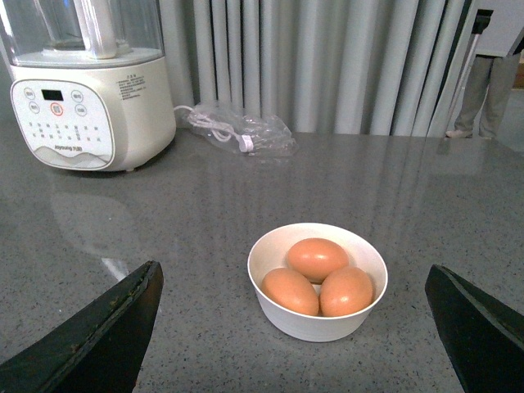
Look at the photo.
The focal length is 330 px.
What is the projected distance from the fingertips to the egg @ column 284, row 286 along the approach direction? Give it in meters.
0.119 m
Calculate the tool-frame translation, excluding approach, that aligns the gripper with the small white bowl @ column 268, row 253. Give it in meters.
left 0.003 m and down 0.128 m
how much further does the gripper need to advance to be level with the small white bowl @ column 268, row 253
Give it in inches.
6.6 in
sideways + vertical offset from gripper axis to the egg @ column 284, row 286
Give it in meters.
right 0.009 m and down 0.123 m
